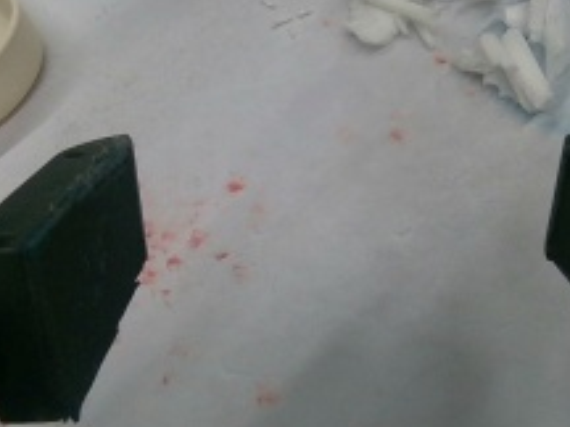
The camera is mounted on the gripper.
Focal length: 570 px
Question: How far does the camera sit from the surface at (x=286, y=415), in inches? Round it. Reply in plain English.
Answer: From the viewpoint of this photo, the surface at (x=286, y=415) is 5 in away.

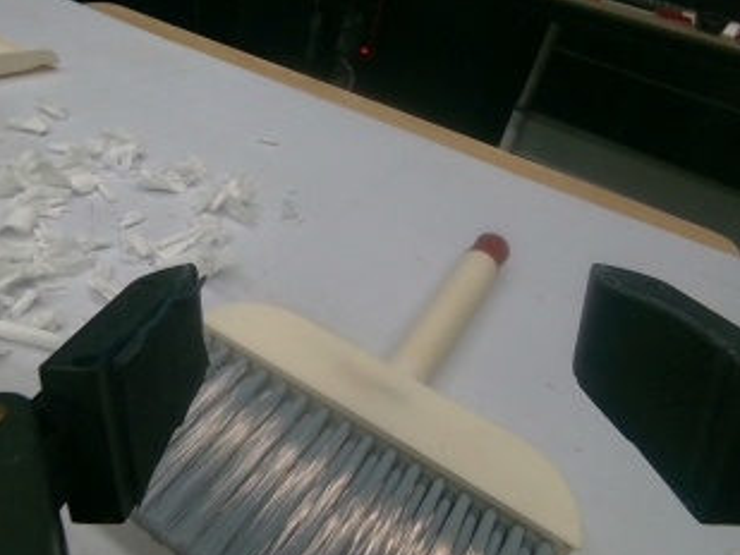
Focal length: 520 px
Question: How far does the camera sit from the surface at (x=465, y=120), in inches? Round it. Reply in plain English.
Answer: From the viewpoint of this photo, the surface at (x=465, y=120) is 71 in away.

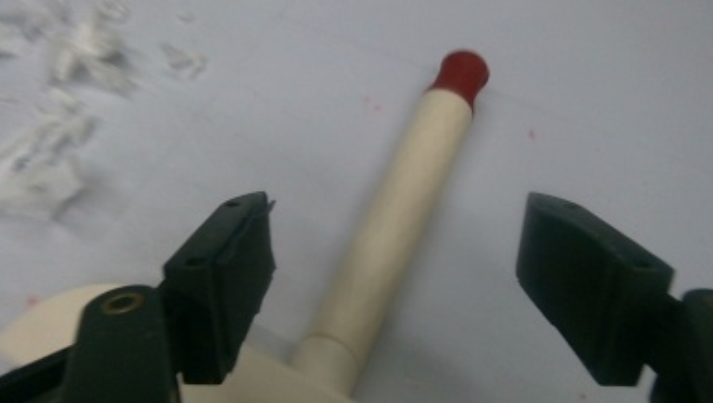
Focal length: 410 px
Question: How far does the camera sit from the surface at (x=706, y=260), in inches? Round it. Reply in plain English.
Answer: From the viewpoint of this photo, the surface at (x=706, y=260) is 6 in away.

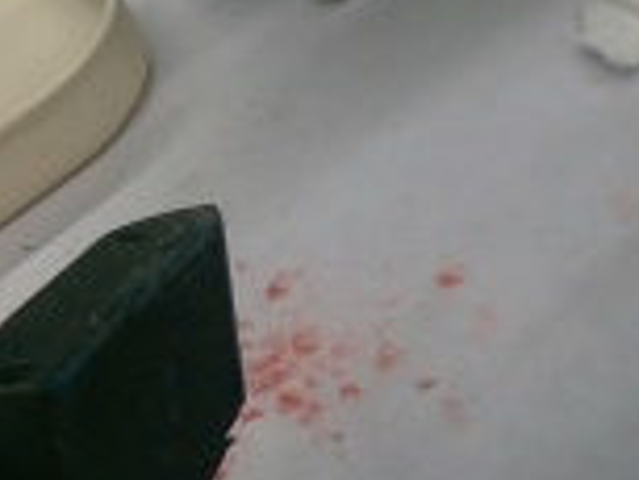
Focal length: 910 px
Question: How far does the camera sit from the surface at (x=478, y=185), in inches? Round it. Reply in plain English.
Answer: From the viewpoint of this photo, the surface at (x=478, y=185) is 7 in away.

